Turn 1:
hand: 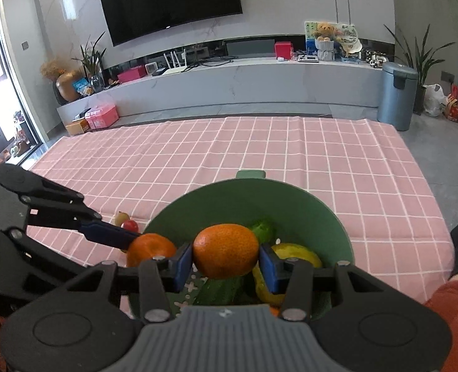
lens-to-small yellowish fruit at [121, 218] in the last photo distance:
33 cm
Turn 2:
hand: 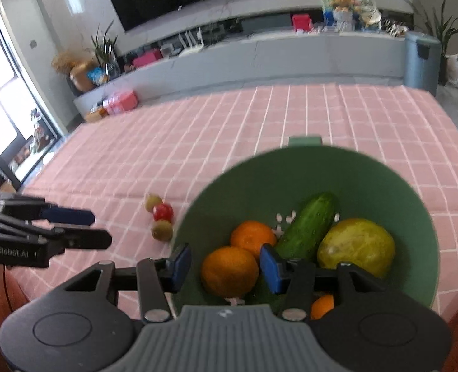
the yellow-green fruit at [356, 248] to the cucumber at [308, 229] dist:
5 cm
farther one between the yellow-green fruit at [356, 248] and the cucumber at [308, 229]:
the cucumber
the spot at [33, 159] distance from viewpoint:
235 cm
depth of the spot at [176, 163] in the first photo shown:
46 cm
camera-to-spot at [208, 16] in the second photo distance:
154 cm
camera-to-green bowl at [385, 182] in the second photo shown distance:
16 cm
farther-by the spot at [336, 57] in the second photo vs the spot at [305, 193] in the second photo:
107 cm
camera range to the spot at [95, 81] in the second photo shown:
204 cm
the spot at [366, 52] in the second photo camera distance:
118 cm
